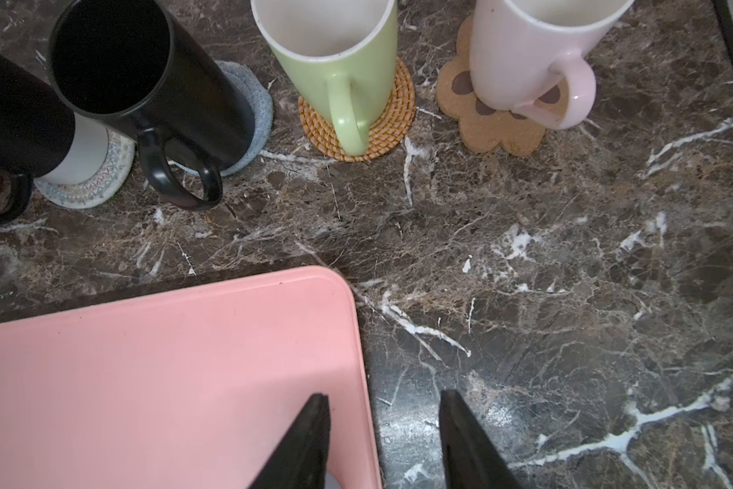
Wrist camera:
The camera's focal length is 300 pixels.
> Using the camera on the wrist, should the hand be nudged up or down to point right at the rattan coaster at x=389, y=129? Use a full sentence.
Aiming the end effector at the rattan coaster at x=389, y=129 requires, in the camera image, a move up.
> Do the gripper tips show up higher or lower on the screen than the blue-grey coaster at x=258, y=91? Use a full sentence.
In the picture, the gripper tips appear lower than the blue-grey coaster at x=258, y=91.
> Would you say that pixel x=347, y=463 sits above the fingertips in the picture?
No.
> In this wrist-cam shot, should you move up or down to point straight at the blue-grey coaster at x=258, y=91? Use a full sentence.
In my own camera frame, to point at the blue-grey coaster at x=258, y=91 I have to go up.
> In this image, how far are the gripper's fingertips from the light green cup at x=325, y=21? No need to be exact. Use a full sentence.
The Euclidean distance from the gripper fingertips to the light green cup at x=325, y=21 is 238 millimetres.
